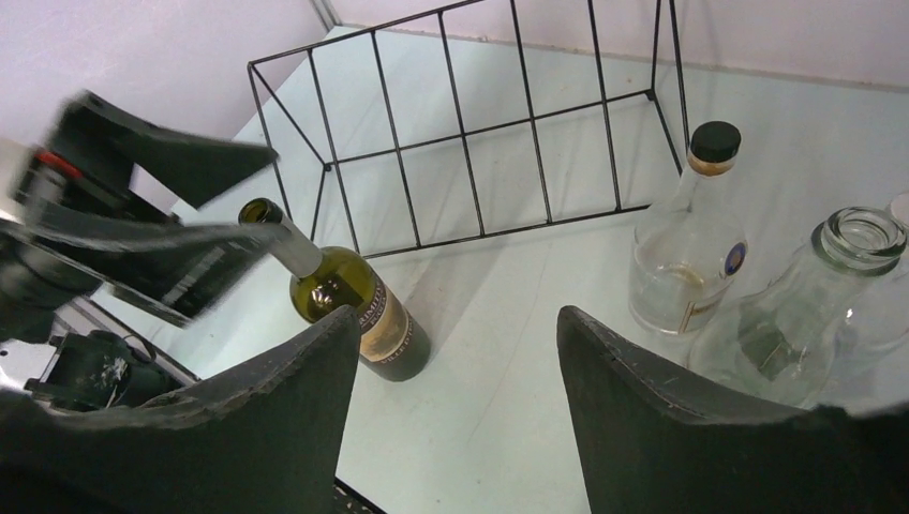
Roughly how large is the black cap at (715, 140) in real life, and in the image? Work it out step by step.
True size ≈ 2.7 cm
Edges: (715, 121), (715, 162)
Size in the image = 162 - 121 = 41 px
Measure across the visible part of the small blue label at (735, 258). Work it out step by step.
True size ≈ 2.9 cm
Edges: (727, 275), (744, 242)
Size in the image = sqrt((744 - 727)^2 + (275 - 242)^2) = 37 px
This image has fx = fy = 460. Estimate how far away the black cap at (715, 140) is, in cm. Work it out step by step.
Depth = focal length * true size / size in the image = 460 * 2.7 / 41 = 30.3 cm
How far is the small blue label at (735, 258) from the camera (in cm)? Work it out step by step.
Depth = focal length * true size / size in the image = 460 * 2.9 / 37 = 36.1 cm
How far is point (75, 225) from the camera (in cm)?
22.0
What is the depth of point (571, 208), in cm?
59.7
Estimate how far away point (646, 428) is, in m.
0.076
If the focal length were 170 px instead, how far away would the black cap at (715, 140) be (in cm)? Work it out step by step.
Depth = focal length * true size / size in the image = 170 * 2.7 / 41 = 11.2 cm
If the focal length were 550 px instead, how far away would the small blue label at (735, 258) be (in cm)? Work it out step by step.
Depth = focal length * true size / size in the image = 550 * 2.9 / 37 = 43.1 cm
